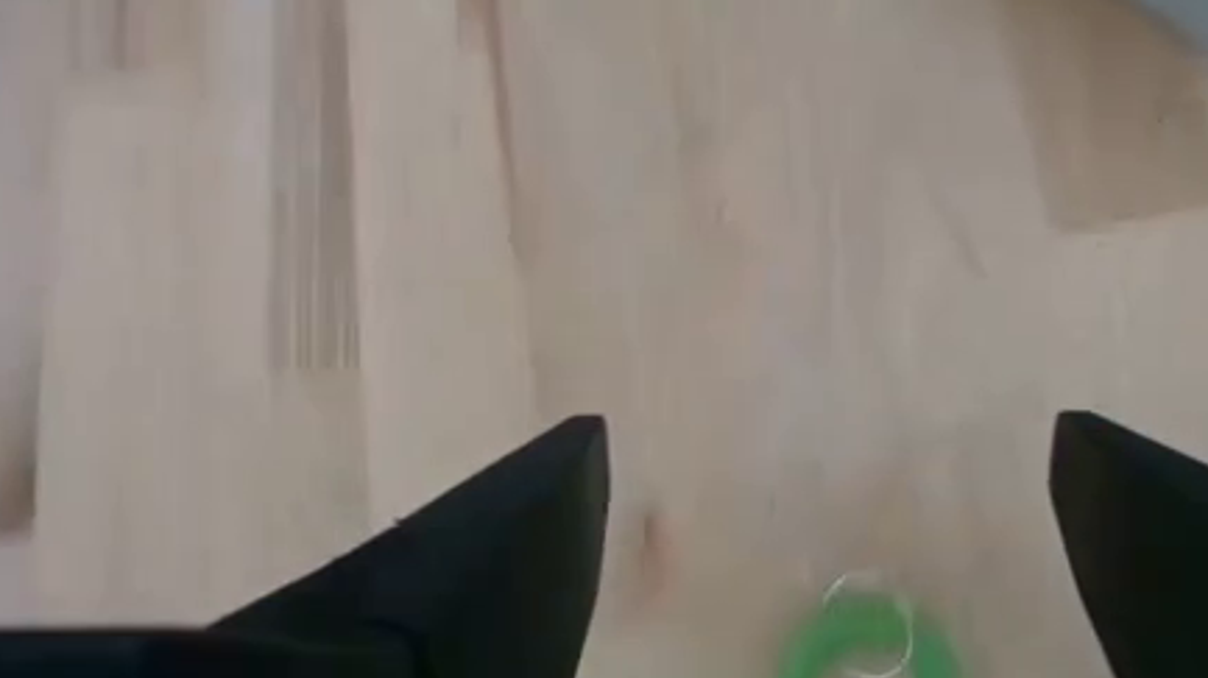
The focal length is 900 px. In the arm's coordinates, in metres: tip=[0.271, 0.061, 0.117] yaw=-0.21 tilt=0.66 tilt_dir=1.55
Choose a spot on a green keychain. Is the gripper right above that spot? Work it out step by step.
Green keychain: pixel (866, 626)
Going straight down, the gripper lands at: (850, 502)
Offset right in the image ~ 0.003 m
Offset up in the image ~ -0.029 m
Image right, in the arm's axes = (cos(yaw), sin(yaw)) = (cos(-0.21), sin(-0.21)) = (0.978, -0.208)
Image up, in the arm's axes = (-sin(yaw), cos(yaw)) = (0.208, 0.978)
Move = offset right * image right + offset up * image up = 0.003 * (0.978, -0.208) + (-0.029) * (0.208, 0.978) = (-0.003, -0.029) m
Goal = tip + move = (0.271, 0.061) + (-0.003, -0.029) = (0.268, 0.032) m
Distance to move = sqrt((-0.003)**2 + (-0.029)**2) = 0.029 m
Lined up (within 0.02 m)? 0.029 >= 0.02, so no
